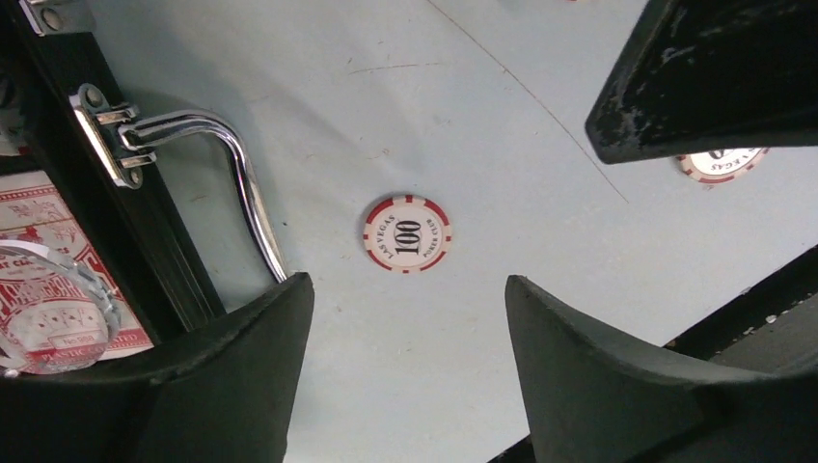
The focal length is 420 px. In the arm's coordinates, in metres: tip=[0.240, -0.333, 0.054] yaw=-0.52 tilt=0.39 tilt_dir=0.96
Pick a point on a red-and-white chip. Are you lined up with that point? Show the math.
Red-and-white chip: at (407, 229)
Where the gripper would land: (402, 223)
Error right in the image ~ 0.002 m
Error up in the image ~ -0.003 m
Image right, in the arm's axes = (cos(yaw), sin(yaw)) = (cos(-0.52), sin(-0.52)) = (0.868, -0.497)
Image up, in the arm's axes = (-sin(yaw), cos(yaw)) = (0.497, 0.868)
Move = error right * image right + error up * image up = 0.002 * (0.868, -0.497) + (-0.003) * (0.497, 0.868) = (0.000, -0.004) m
New position = tip + move = (0.240, -0.333) + (0.000, -0.004) = (0.240, -0.337) m
Distance to move = sqrt(0.000**2 + (-0.004)**2) = 0.004 m
Lined up (within 0.02 m)? 0.004 < 0.02, so yes
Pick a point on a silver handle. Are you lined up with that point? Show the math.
Silver handle: at (149, 132)
Where the gripper would land: (402, 223)
Error right in the image ~ -0.085 m
Error up in the image ~ 0.050 m
Image right, in the arm's axes = (cos(yaw), sin(yaw)) = (cos(-0.52), sin(-0.52)) = (0.868, -0.497)
Image up, in the arm's axes = (-sin(yaw), cos(yaw)) = (0.497, 0.868)
Move = error right * image right + error up * image up = -0.085 * (0.868, -0.497) + 0.050 * (0.497, 0.868) = (-0.049, 0.086) m
New position = tip + move = (0.240, -0.333) + (-0.049, 0.086) = (0.191, -0.247) m
Distance to move = sqrt((-0.049)**2 + 0.086**2) = 0.099 m
Lined up (within 0.02 m)? 0.099 >= 0.02, so no
